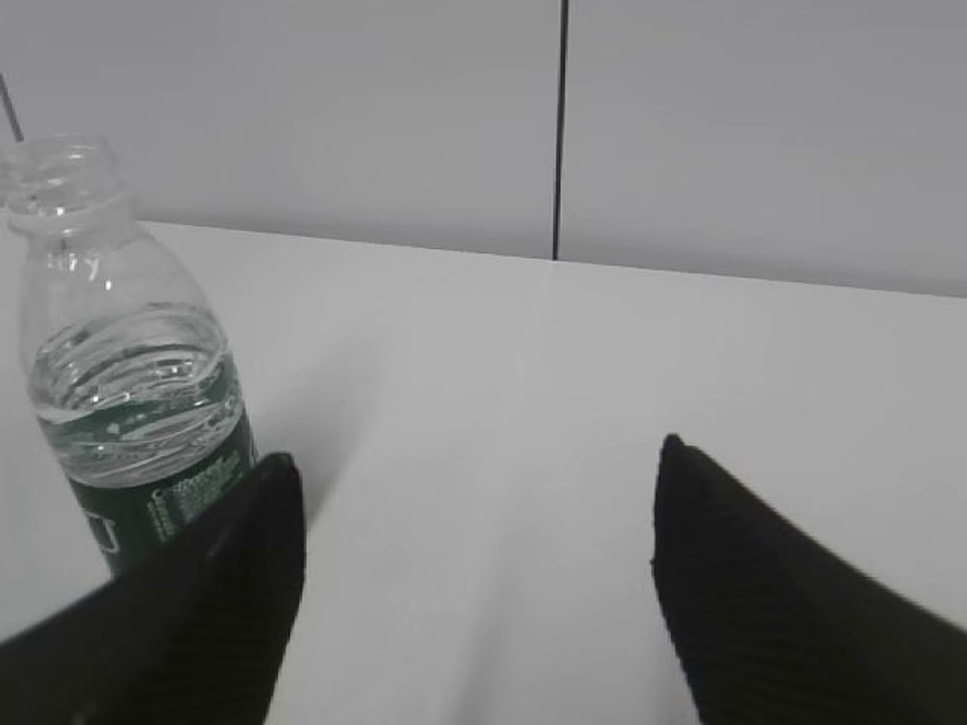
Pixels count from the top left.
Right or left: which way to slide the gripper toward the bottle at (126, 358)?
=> left
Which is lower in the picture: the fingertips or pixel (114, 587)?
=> pixel (114, 587)
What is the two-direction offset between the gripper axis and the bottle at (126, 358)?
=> left 0.100 m and down 0.022 m
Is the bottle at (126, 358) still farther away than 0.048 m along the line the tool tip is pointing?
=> yes
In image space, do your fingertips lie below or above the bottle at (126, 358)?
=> below
